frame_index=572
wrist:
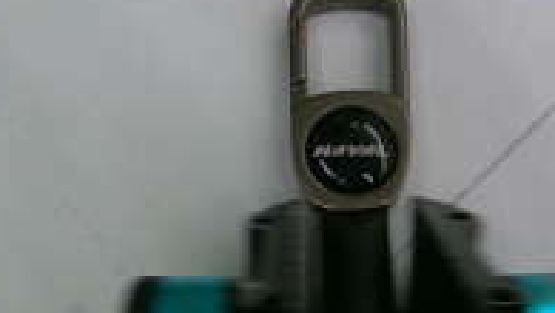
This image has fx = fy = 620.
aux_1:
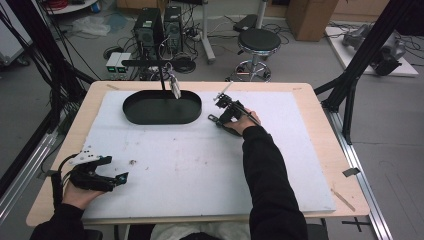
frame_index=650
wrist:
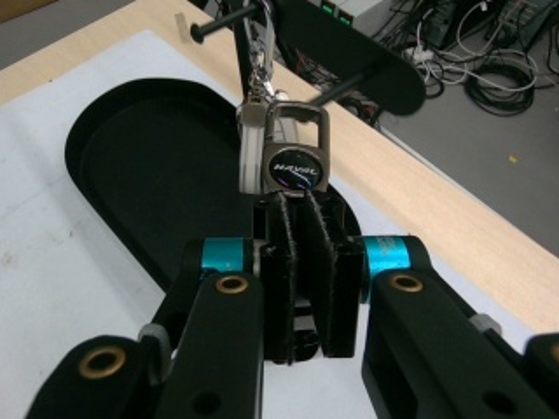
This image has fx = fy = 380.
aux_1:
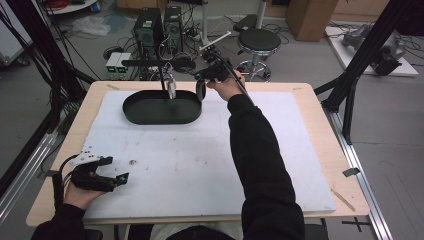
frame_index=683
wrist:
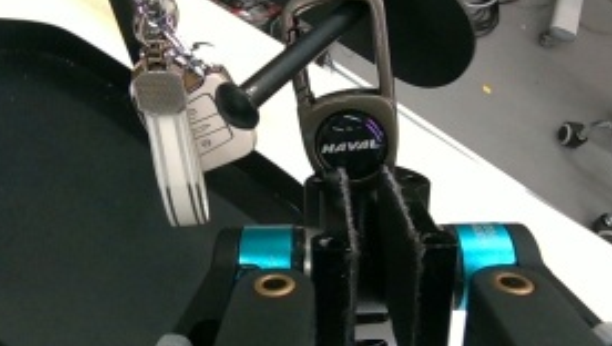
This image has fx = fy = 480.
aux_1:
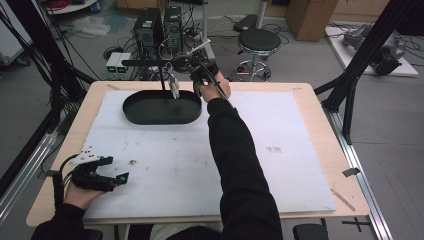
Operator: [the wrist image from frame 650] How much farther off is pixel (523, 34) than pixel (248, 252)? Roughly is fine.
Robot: 1.24 metres
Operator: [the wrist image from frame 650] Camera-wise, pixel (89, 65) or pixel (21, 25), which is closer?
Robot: Pixel (89, 65)
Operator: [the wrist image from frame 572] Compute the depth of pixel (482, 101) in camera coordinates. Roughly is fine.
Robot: 0.11 metres
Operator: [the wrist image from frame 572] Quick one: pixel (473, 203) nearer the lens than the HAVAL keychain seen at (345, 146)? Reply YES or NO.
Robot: NO
